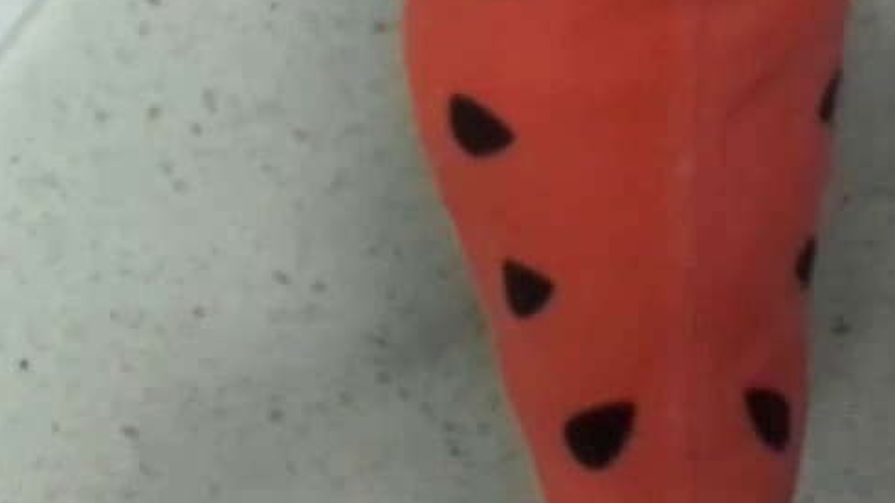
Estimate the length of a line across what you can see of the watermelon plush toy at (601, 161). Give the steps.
Physical size ≈ 4.7 cm
Edge pixels: (429, 151), (824, 176)
Apparent size = √((824 − 429)² + (176 − 151)²) = 396 px
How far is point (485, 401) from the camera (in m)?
0.220
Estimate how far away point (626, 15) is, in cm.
14.3
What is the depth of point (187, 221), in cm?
20.8
